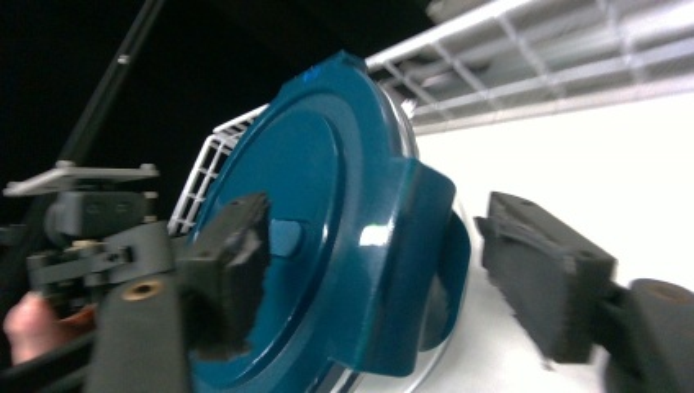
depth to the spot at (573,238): 6.7 centimetres
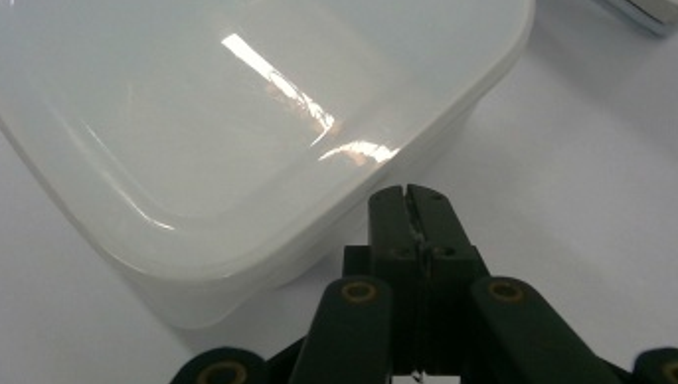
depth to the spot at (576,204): 15.4 centimetres
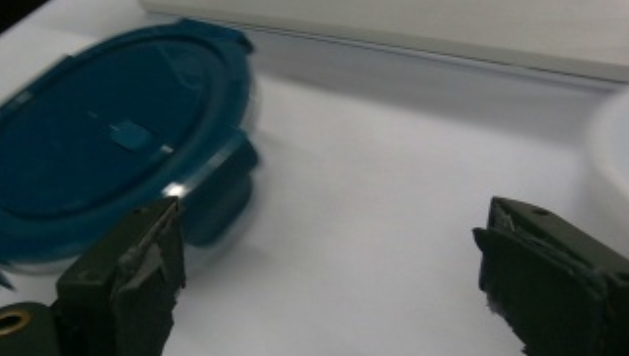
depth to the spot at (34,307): 6.4 centimetres
